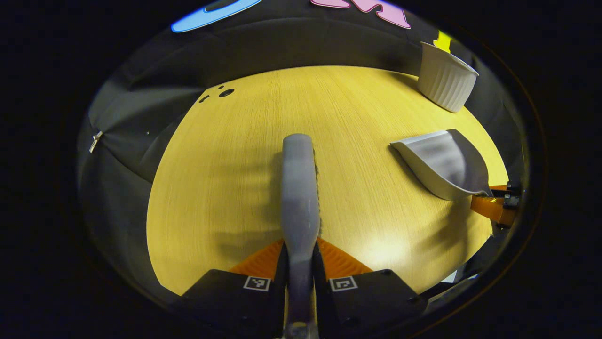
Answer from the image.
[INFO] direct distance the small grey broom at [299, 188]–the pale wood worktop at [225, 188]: 125 millimetres
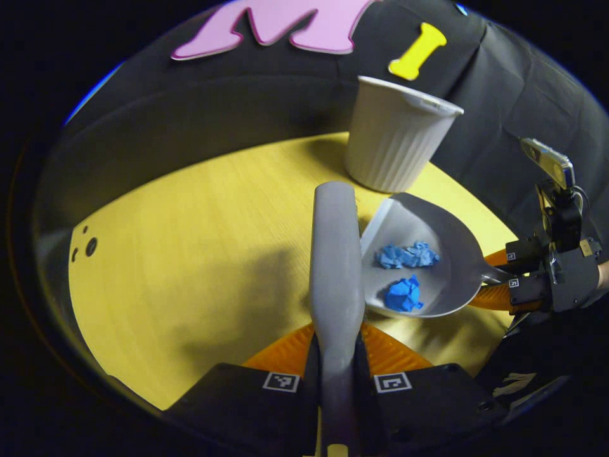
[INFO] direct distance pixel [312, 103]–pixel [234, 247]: 404 millimetres
